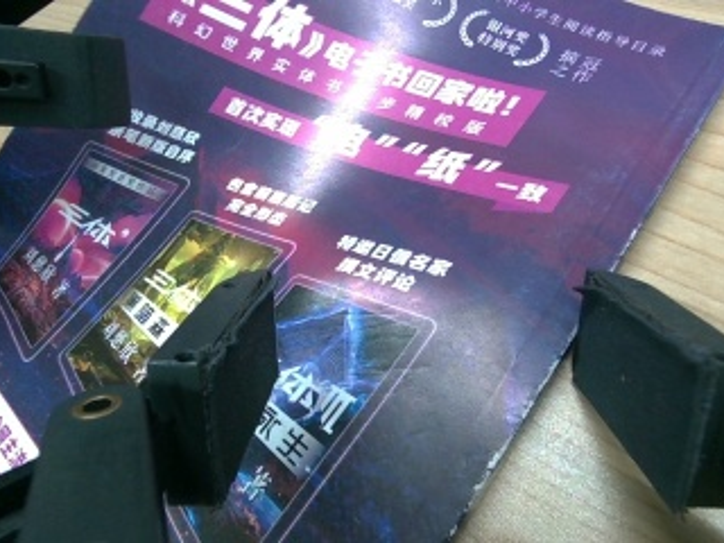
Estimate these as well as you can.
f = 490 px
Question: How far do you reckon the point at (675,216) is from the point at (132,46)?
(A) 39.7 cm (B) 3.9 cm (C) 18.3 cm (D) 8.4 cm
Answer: (C)

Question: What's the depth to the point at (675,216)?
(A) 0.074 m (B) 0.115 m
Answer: (B)

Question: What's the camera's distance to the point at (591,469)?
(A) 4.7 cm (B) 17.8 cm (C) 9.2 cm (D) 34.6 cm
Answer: (C)

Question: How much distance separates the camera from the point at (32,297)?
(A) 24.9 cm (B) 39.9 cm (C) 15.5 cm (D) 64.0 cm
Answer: (C)

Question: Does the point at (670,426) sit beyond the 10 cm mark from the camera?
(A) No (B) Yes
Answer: (A)

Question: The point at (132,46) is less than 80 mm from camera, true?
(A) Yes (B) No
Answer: (B)

